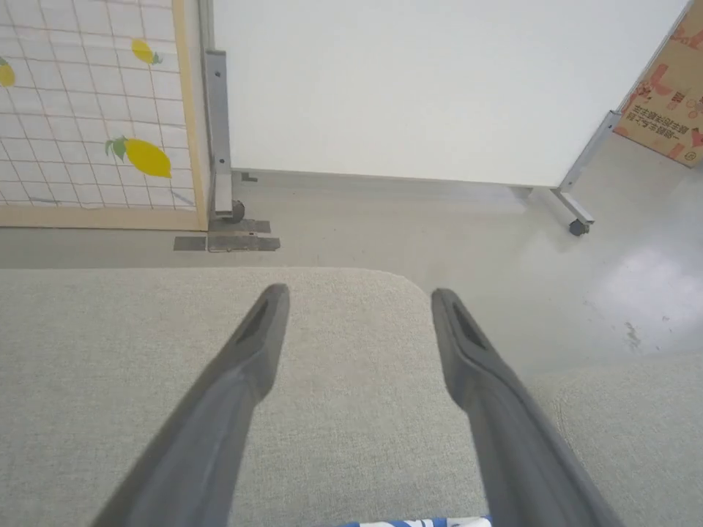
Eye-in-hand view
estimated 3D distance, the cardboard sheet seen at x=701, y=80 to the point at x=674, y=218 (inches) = 28.0
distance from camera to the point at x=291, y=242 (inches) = 37.9
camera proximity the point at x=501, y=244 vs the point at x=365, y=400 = point at x=365, y=400
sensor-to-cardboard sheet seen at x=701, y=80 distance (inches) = 61.6
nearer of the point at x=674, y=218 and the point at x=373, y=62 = point at x=373, y=62
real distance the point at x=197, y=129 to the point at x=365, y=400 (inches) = 25.9
